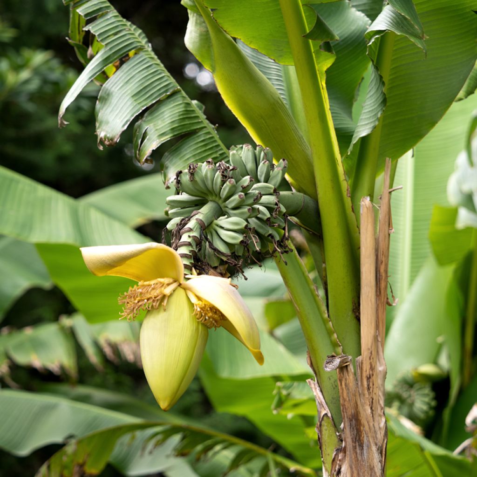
What's the camera's distance to the light green leaf at column 251, row 96? Give it in meters. Digits only.
1.62
Distance from the banana flower at column 173, row 313 to the light green leaf at column 251, row 96? Give it in meters. Digits only.
0.54
Distance between the point at column 357, row 159 and the yellow flower petal at column 171, row 348 please
Give it in meters. Digits only.
0.68
How far is the yellow flower petal at column 171, row 348 from where the picture was taken? Give it in meters. Digits only.
1.24
